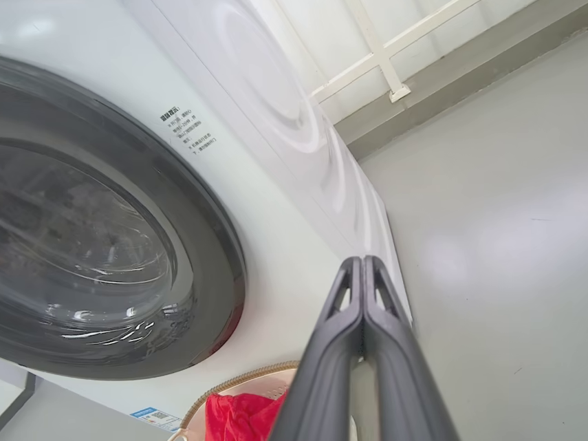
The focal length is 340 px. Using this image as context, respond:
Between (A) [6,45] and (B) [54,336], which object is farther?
(B) [54,336]

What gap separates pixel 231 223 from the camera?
1.321 feet

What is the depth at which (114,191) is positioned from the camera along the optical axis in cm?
40.2

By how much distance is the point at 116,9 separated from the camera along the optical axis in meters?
0.286

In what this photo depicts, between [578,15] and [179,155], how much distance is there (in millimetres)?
1107

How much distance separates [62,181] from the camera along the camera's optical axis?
41.3 cm

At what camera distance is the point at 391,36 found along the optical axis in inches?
41.38

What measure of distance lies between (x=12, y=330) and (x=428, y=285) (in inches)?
25.71

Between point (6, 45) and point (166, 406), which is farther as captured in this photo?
point (166, 406)

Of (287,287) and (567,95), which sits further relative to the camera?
(567,95)

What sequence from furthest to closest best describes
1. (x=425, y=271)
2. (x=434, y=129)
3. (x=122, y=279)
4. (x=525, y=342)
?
(x=434, y=129), (x=425, y=271), (x=122, y=279), (x=525, y=342)

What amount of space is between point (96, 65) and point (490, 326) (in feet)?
1.889

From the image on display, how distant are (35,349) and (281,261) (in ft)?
1.296

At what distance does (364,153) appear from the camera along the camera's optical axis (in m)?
1.111

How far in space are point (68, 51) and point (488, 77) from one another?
3.371 feet

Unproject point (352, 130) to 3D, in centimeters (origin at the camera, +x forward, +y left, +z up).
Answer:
(113.2, -19.7, 30.9)

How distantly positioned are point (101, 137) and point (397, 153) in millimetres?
844

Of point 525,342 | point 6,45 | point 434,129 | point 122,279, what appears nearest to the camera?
point 6,45

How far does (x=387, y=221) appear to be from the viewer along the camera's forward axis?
764mm

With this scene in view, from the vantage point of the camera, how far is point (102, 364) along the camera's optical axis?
55.8 centimetres

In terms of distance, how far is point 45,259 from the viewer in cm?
52.1

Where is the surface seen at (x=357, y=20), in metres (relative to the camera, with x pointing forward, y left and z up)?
(0.981, -0.189, 0.603)

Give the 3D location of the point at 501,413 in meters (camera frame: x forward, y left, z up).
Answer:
(0.395, -0.260, -0.246)
